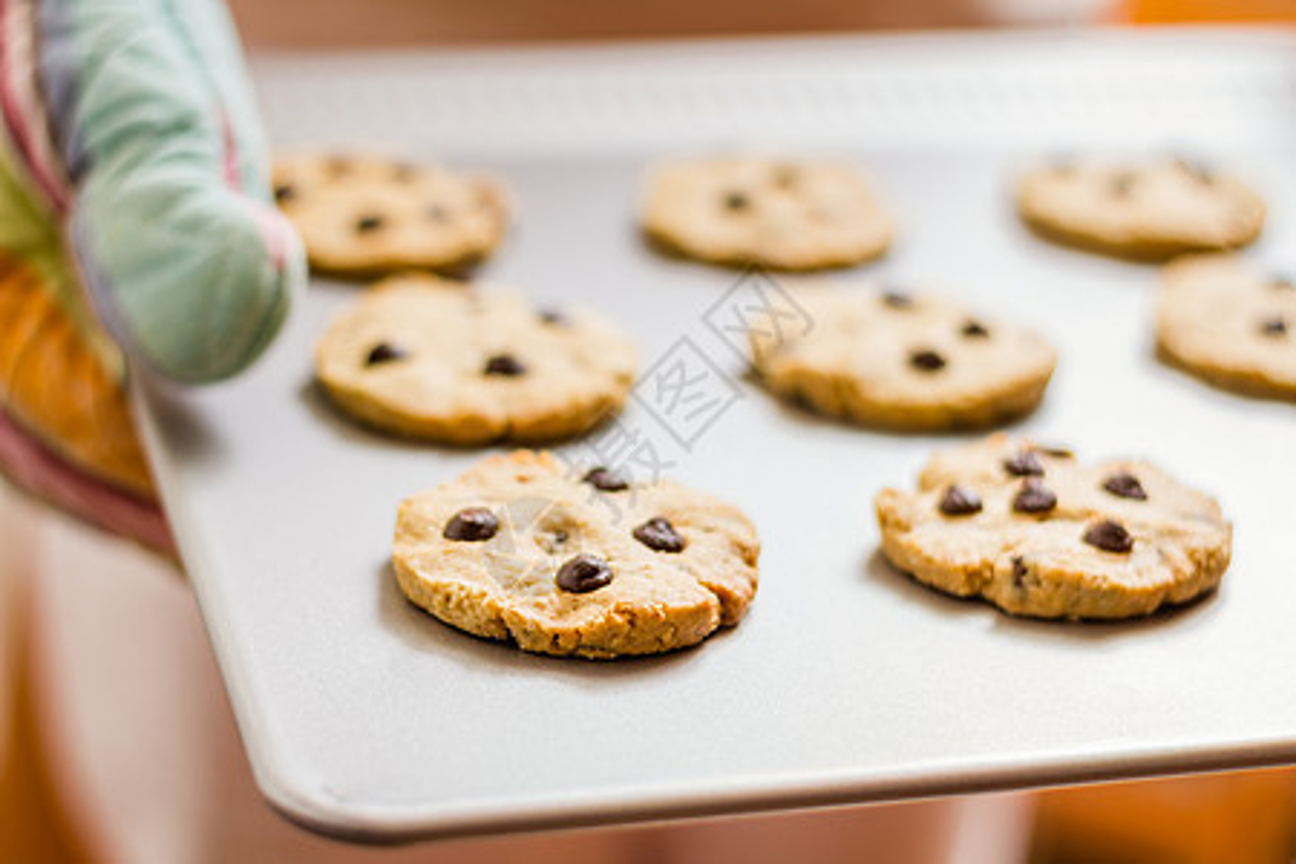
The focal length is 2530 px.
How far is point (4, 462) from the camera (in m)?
0.56
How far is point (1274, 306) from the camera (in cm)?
59.9
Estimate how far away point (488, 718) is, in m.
0.44
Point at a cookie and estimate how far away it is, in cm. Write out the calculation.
Position in the image: (574, 560)
Edges: (396, 542), (756, 577)
Size in pixels = sqrt((756 - 396)^2 + (577 - 542)^2) = 362 px
Physical size: about 6.8 cm
Depth = focal length * physical size / size in pixels = 2530 * 6.8 / 362 = 47.5 cm
